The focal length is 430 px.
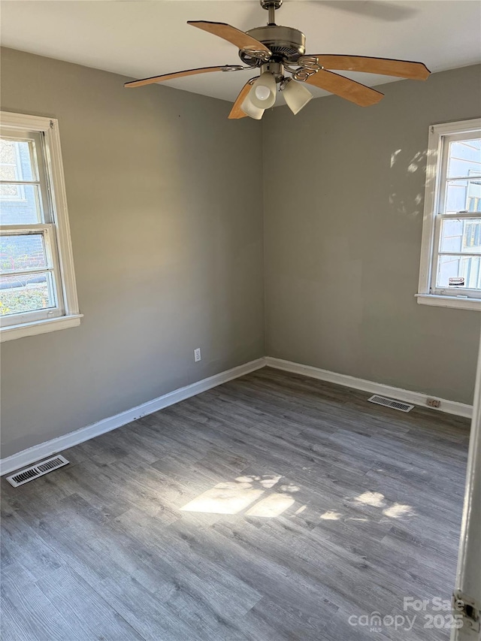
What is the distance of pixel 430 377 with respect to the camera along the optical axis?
3566mm

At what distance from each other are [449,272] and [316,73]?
217cm

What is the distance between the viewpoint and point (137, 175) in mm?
3279

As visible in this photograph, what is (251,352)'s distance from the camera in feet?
14.9

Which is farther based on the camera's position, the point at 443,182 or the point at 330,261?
the point at 330,261

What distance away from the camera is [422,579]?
1.94 m

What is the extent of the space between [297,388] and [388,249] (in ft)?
4.88

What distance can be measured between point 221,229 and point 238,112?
1.62m

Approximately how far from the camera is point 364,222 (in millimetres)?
3715

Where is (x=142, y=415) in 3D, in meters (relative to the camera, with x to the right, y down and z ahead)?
(-0.80, 0.77, 3.54)

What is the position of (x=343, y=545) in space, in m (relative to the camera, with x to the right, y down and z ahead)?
(0.51, 1.11, 2.14)

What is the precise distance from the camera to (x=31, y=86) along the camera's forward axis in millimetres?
2646

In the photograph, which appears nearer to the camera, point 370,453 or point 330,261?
point 370,453

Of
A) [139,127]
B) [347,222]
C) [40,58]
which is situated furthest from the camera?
[347,222]

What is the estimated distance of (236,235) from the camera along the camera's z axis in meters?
4.15

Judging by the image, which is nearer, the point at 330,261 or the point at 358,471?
the point at 358,471

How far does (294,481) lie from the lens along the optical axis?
2.66 metres

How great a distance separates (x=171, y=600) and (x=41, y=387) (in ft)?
5.49

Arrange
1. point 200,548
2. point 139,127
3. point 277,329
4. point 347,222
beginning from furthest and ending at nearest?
point 277,329 → point 347,222 → point 139,127 → point 200,548

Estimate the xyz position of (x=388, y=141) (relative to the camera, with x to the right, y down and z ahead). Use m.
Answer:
(1.19, -1.43, 3.46)

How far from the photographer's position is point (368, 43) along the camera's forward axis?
99.3 inches

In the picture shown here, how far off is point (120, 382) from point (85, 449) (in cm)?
55

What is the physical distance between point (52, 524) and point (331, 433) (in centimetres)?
192
